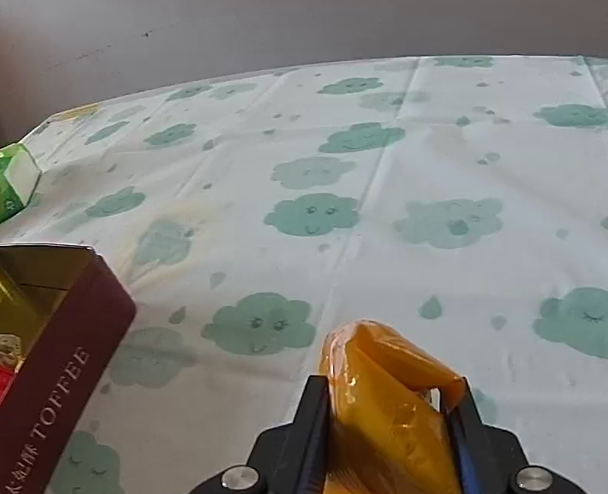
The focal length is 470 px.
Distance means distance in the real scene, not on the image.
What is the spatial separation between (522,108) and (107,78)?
62.74 inches

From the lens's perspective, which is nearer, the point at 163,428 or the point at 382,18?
the point at 163,428

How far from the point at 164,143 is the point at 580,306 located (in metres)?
0.433

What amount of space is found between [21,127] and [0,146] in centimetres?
31.0

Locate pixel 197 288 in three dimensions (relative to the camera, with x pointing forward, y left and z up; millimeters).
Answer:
(294, 68, -26)

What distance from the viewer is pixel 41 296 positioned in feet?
1.113

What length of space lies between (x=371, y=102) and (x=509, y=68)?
151 millimetres

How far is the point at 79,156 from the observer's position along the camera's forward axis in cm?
55.6

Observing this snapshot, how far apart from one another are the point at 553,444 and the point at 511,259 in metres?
0.109

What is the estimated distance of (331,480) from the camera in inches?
3.85

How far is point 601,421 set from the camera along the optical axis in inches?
6.12

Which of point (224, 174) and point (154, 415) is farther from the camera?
point (224, 174)

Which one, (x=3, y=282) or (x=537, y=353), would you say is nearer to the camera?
(x=537, y=353)

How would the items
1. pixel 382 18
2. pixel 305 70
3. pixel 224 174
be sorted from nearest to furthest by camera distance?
pixel 224 174 < pixel 305 70 < pixel 382 18

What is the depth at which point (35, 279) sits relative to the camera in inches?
13.05

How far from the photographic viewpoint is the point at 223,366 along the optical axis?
0.240 metres

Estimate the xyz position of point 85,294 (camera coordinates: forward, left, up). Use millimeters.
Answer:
(252, 129, -26)

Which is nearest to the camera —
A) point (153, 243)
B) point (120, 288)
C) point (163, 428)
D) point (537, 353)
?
point (537, 353)

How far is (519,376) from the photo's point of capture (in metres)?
0.185

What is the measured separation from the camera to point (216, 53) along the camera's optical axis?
132.5 centimetres

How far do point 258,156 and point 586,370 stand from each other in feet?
1.014

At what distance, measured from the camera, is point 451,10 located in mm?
988

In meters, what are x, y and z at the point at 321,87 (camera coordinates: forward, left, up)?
(0.484, -0.015, 0.171)
